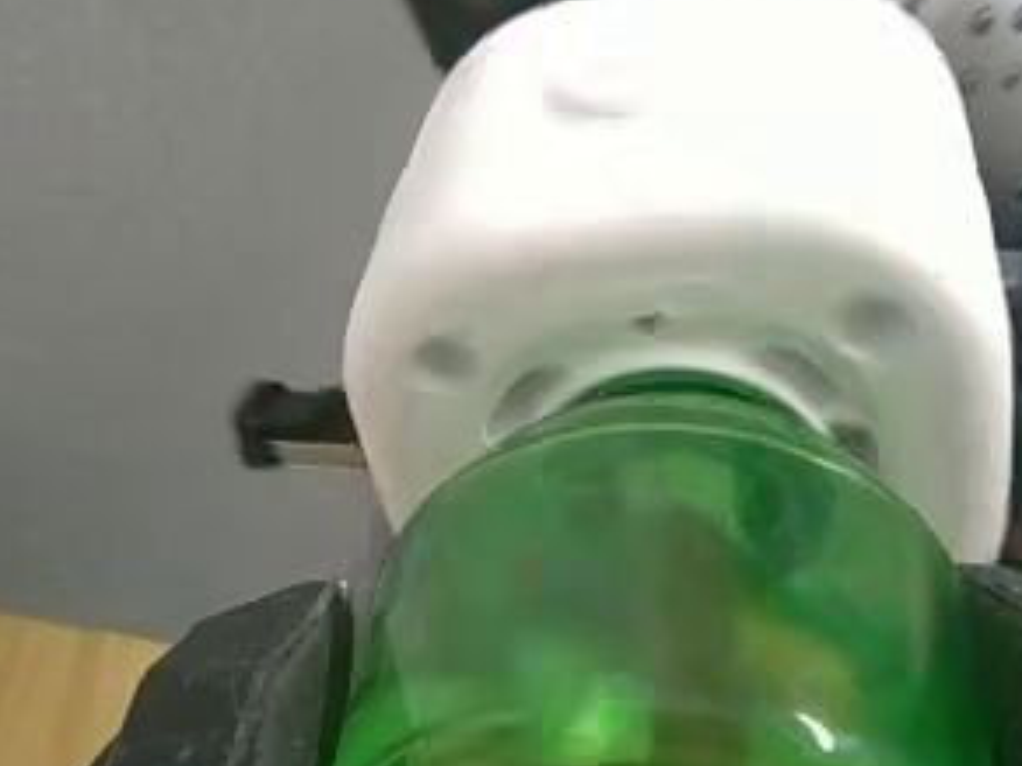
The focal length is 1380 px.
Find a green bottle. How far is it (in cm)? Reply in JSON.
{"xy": [649, 750], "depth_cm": 7.7}
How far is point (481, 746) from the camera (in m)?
0.079
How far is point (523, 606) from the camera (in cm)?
8.6
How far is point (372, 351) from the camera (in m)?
0.107
